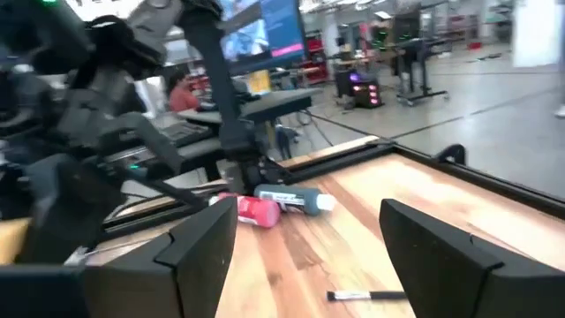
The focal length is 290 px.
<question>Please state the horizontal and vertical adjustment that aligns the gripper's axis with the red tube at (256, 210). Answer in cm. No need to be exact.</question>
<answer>Aligning the claw with the red tube at (256, 210) in the gripper frame takes 6 centimetres left and 21 centimetres down.</answer>
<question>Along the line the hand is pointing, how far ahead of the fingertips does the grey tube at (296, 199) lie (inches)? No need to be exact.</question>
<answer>Something like 15 inches.</answer>
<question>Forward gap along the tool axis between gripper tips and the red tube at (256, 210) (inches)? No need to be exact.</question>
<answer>Around 14 inches to go.</answer>
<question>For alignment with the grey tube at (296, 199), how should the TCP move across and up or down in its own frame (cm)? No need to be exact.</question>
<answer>It's 1 centimetre right and 20 centimetres down in the gripper's frame.</answer>
